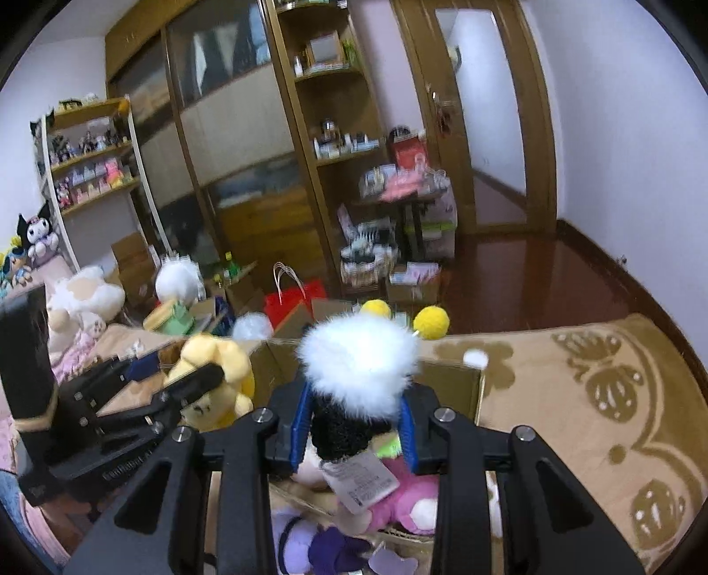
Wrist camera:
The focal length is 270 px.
1. From where this photo was taken, how far away is the surface at <554, 350>? (Unit: inches) Return JSON.
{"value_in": 11.7}
2. Estimate the distance from the camera to the white fluffy toy @ <358, 358>. (Unit: inches) Return JSON.
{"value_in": 3.9}
3. What's the camera's distance to the surface at <480, 321>? (Unit: inches) Return JSON.
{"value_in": 42.5}
4. Tell me if the surface at <527, 189> is beyond 100 inches from the camera. Return JSON.
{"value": false}
5. Estimate depth: the surface at <136, 206>. (Unit: inches) Return JSON.
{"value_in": 56.6}
6. From the camera's point of view, is the surface at <529, 323> more than 90 inches away? Return JSON.
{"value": false}
7. What's the distance to the surface at <469, 131> from the camera position? (Unit: inches) Return JSON.
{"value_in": 57.2}
8. How far is the surface at <332, 168> from me, looking through this camera? (Unit: inches) Return JSON.
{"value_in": 51.2}
